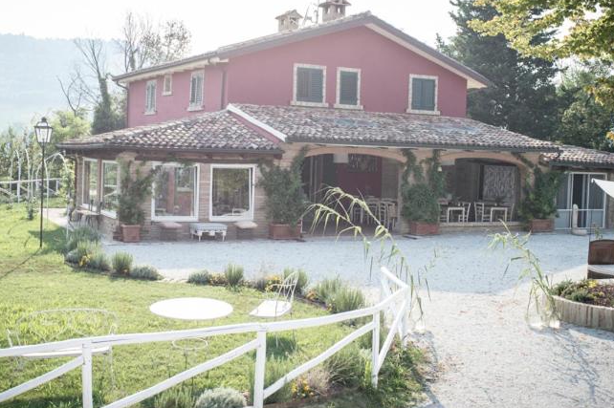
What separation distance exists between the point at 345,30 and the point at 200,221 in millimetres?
9435

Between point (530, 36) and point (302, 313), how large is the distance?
24.2 ft

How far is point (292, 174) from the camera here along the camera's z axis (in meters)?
18.2

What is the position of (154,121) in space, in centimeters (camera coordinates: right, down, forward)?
(-693, -374, 2712)

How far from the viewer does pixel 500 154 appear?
21934 millimetres

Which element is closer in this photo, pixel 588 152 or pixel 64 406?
pixel 64 406

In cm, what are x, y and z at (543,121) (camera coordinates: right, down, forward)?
(1352, -474, 3595)

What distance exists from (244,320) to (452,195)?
17.8m

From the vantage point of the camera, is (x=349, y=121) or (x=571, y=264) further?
(x=349, y=121)

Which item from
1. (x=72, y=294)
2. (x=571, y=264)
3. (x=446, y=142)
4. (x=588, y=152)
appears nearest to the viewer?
(x=72, y=294)

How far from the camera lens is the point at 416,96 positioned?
79.6 ft

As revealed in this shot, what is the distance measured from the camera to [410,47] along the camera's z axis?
2364 cm

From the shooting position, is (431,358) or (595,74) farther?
(595,74)

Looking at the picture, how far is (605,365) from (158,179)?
1232cm

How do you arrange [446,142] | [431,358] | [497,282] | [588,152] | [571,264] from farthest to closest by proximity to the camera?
[588,152] > [446,142] > [571,264] > [497,282] > [431,358]

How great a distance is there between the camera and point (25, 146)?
30.4m

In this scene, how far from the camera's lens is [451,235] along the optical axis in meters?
20.7

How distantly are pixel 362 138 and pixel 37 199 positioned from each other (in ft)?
55.0

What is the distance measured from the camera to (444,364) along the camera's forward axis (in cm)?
778

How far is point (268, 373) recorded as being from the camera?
20.2 ft

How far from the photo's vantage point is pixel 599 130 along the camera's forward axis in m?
35.3

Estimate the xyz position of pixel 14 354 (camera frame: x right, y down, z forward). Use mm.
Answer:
(-2184, 1131, 4439)

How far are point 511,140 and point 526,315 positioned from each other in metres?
13.1
